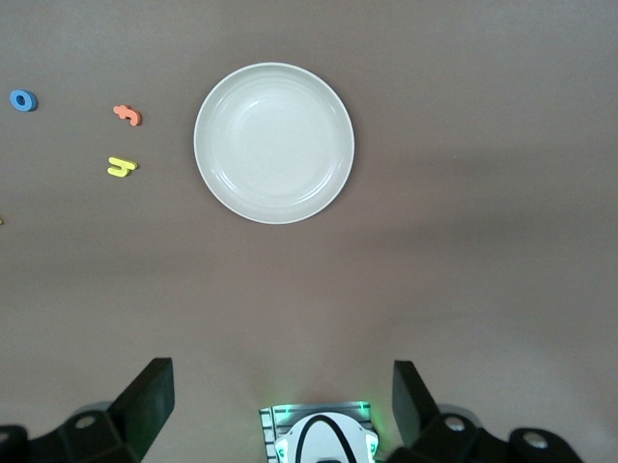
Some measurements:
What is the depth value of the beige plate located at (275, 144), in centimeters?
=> 48.3
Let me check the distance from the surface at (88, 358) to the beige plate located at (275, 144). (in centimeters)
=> 47.4
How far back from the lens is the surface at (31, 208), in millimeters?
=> 513
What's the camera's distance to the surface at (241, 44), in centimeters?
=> 44.0
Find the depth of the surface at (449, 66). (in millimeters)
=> 453
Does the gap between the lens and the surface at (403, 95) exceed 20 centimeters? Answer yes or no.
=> yes
